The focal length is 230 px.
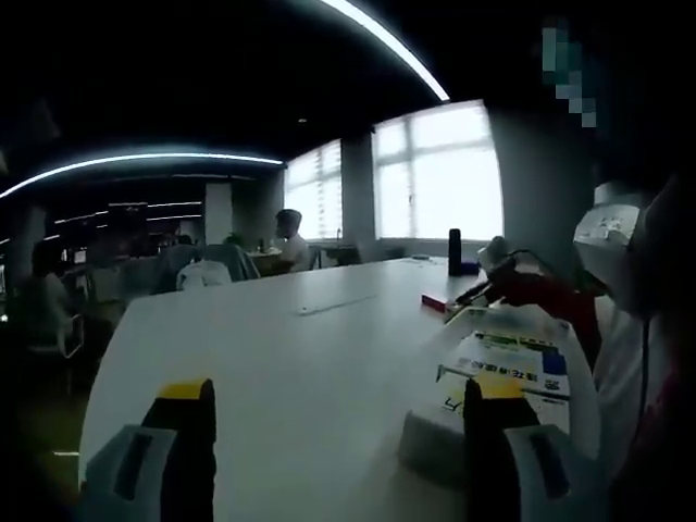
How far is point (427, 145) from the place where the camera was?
244.1 cm

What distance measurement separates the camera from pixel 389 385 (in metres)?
0.252

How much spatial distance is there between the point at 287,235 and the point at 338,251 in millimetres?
1268

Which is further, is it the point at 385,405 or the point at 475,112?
the point at 475,112

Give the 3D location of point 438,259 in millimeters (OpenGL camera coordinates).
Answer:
(751, 130, -1750)

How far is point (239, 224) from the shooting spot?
5.812 m

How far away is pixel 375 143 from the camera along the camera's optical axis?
2970mm

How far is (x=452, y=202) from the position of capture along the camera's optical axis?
2.387 m

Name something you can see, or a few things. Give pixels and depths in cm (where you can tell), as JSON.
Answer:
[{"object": "clear tray", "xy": [561, 375]}, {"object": "dark bottle", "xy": [456, 251], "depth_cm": 100.7}, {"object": "small red box", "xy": [434, 301], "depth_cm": 55.1}]

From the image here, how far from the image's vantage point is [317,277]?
1.039 metres

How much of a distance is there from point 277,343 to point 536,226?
2497 millimetres

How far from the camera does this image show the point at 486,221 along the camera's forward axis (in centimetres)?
214.0

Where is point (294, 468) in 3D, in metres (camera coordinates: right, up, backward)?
(-0.041, -0.154, -0.133)

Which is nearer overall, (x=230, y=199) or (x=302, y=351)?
(x=302, y=351)

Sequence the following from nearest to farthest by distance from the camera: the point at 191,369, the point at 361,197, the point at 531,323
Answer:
the point at 191,369
the point at 531,323
the point at 361,197

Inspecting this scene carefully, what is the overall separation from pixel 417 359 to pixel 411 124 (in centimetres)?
317.8

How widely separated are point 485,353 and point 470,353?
1.7 cm

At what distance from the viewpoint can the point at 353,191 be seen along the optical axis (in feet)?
10.920
